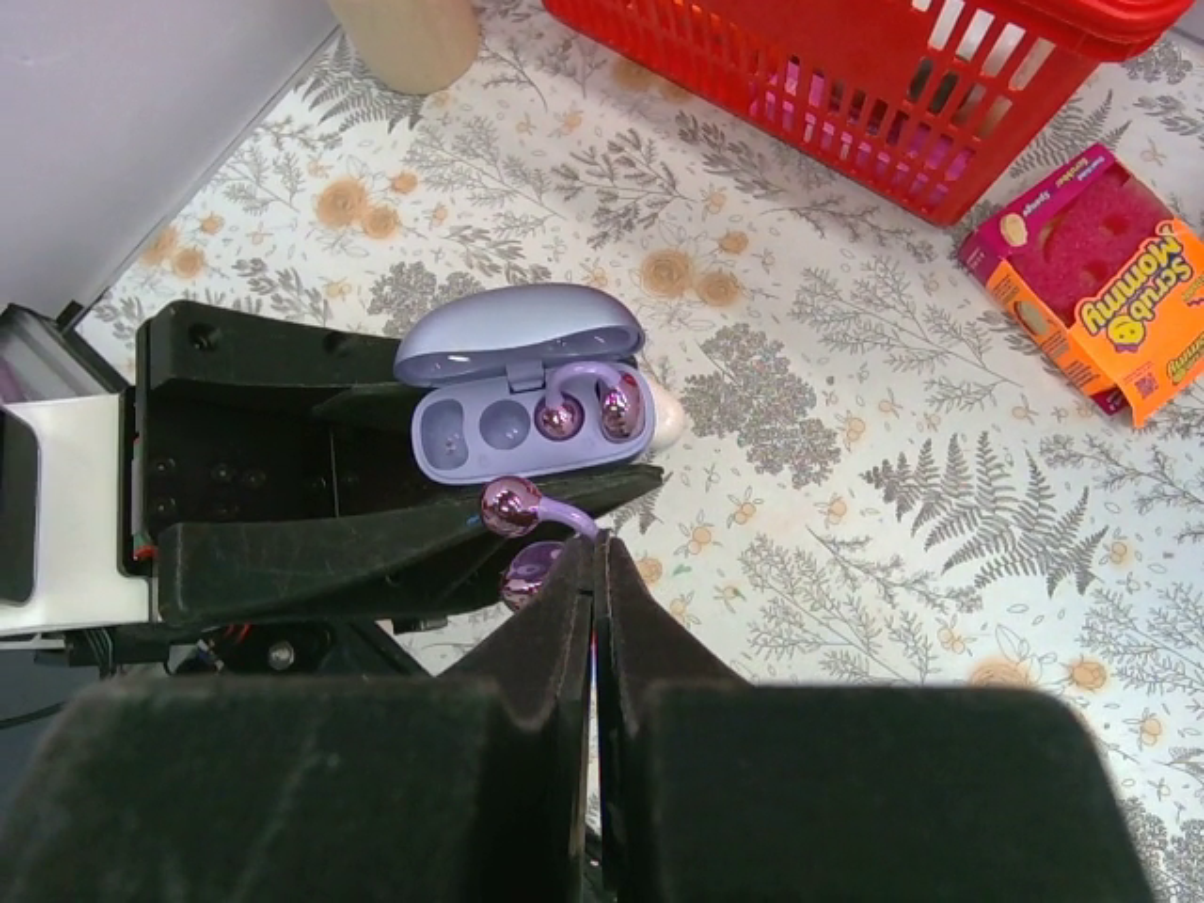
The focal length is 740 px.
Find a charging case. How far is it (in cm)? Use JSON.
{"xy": [486, 348], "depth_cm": 17.3}
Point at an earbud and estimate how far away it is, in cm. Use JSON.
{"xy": [516, 506], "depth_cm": 14.8}
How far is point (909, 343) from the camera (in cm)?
52.1
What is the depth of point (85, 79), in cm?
56.3
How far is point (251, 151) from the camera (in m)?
0.637
